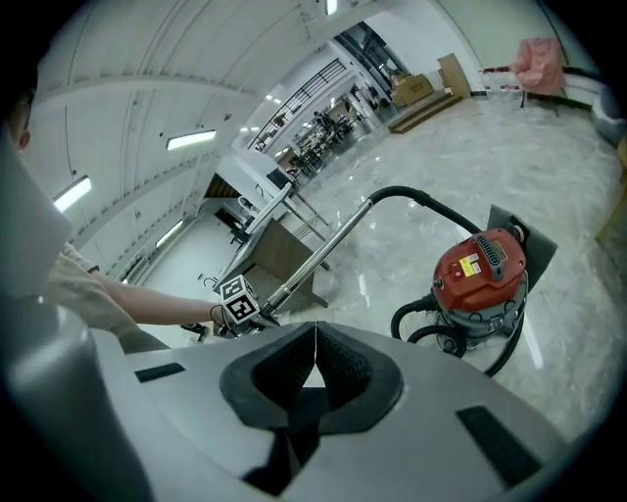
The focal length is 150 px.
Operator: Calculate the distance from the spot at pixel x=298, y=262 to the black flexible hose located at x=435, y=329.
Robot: 97cm or so.
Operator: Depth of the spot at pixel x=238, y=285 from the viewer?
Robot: It's about 32cm away.
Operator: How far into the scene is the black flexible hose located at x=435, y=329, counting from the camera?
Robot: It's about 44cm away.
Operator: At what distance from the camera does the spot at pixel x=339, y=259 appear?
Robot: 147cm from the camera.
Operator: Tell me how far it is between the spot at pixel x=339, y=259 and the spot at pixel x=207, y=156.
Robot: 431cm
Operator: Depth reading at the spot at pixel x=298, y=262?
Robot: 118cm, roughly.
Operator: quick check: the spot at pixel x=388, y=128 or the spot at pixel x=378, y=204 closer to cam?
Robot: The closer one is the spot at pixel x=378, y=204.
